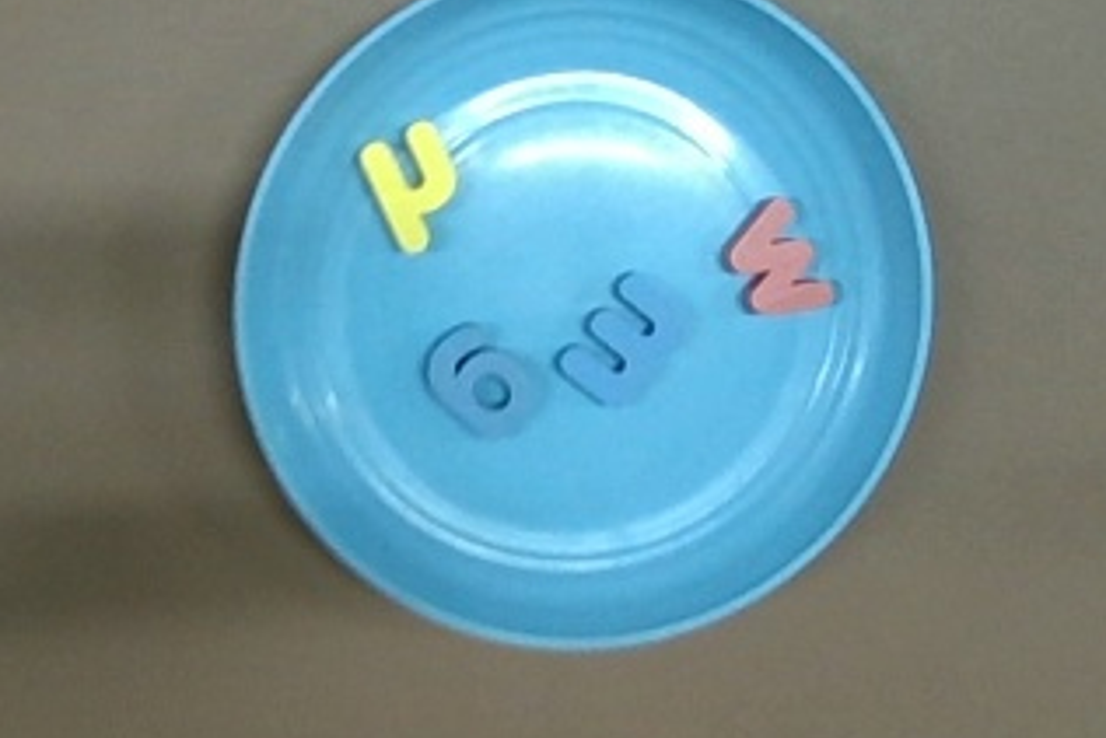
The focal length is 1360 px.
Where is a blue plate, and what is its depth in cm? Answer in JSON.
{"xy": [589, 274], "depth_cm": 40.1}
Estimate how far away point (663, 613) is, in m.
0.401
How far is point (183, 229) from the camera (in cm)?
39.3
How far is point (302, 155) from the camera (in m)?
0.374
